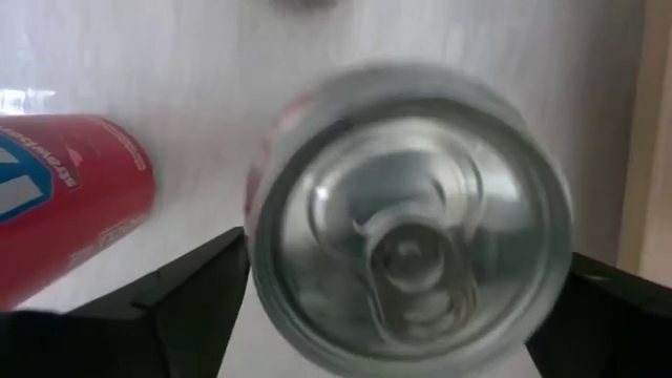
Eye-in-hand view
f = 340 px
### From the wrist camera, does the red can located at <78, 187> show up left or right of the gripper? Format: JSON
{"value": "left"}

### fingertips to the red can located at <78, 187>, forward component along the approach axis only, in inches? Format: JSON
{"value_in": 0.7}

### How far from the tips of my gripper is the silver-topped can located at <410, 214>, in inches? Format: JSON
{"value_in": 1.6}

